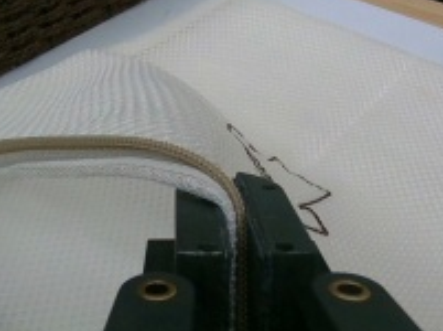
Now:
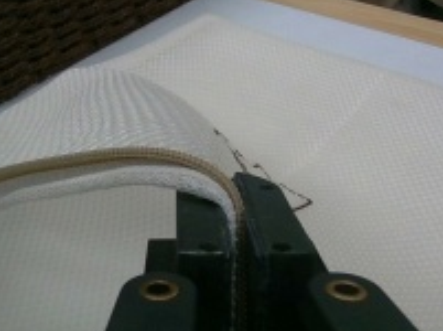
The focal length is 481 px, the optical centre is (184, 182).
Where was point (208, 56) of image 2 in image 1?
[225, 32]
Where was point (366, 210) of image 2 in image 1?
[394, 204]
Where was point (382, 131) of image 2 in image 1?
[407, 121]
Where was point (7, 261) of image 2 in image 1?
[23, 243]
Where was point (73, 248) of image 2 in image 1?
[92, 231]
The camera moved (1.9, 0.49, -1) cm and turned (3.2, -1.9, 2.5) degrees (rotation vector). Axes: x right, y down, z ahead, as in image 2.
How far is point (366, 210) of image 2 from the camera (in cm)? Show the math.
Match in image 1: (394, 204)
Lens distortion: small
Corrected for the turn = (394, 204) rotated by (-3.2, 1.9, -2.5) degrees = (415, 222)
Disparity in x = 415 − 366 = 49 px
Pixels from centre = 415 − 184 = 231 px
Depth = (focal length × move right − pixels from centre × move ahead) ÷ disparity = (481 × 1.9 − 231 × (-1)) ÷ 49 = (913.9 − (-231)) ÷ 49 = 1144.9 ÷ 49 = 23.4 cm
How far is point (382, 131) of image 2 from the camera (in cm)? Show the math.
Match in image 1: (407, 121)
Lens distortion: small
Corrected for the turn = (407, 121) rotated by (-3.2, 1.9, -2.5) degrees = (423, 137)
Disparity in x = 423 − 382 = 41 px
Pixels from centre = 423 − 184 = 239 px
Depth = (focal length × move right − pixels from centre × move ahead) ÷ disparity = (481 × 1.9 − 239 × (-1)) ÷ 41 = (913.9 − (-239)) ÷ 41 = 1152.9 ÷ 41 = 28.1 cm
